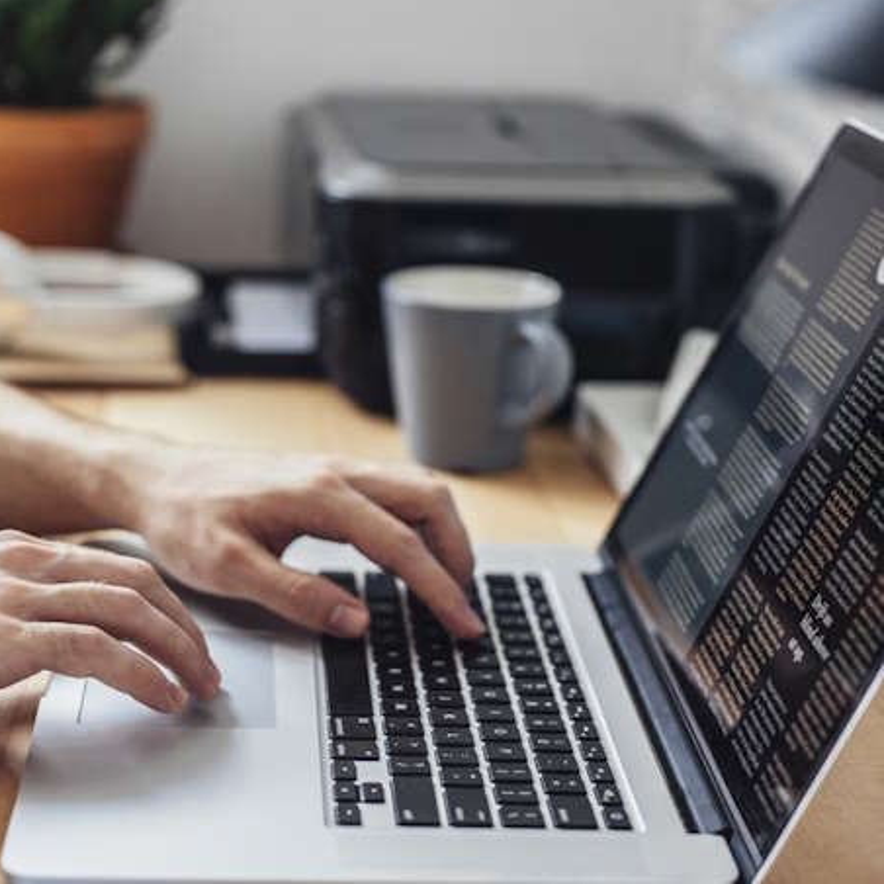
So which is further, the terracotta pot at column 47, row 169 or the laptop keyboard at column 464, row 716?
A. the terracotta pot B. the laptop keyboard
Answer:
A
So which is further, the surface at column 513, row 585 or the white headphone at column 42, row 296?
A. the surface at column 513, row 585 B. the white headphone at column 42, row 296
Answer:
B
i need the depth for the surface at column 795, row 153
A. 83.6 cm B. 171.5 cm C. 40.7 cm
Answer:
B
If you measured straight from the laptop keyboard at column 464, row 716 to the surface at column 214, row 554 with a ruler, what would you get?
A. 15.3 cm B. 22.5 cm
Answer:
A
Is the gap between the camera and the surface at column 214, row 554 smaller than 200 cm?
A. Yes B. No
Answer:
A
